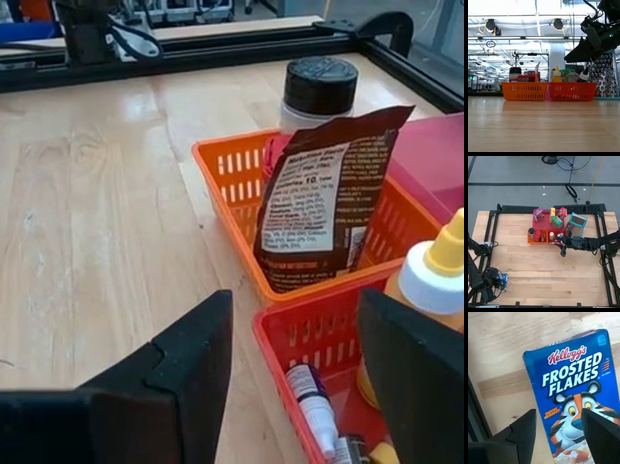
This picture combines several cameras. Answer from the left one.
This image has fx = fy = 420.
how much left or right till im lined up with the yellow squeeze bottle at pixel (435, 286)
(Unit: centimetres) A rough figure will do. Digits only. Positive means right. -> +6
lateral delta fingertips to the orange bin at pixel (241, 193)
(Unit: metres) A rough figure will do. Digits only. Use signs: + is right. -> -0.02
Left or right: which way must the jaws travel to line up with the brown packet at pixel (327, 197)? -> right
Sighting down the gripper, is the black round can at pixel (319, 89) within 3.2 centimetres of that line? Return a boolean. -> False
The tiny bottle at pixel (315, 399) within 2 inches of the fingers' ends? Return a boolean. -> False
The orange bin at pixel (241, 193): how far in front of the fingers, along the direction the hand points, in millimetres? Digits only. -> 221
